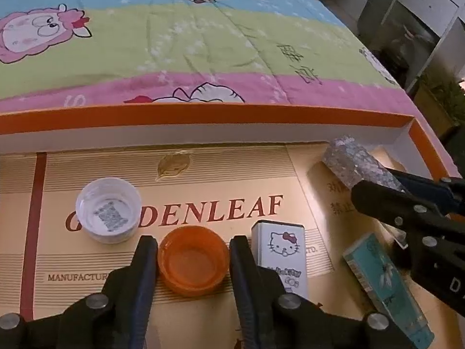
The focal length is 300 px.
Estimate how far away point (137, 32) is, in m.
0.241
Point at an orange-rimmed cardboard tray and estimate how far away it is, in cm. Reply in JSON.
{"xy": [243, 164], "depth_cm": 17.0}
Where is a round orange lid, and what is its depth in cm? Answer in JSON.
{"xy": [192, 256], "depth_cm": 12.0}
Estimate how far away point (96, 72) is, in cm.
20.2
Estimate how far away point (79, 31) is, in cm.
23.3
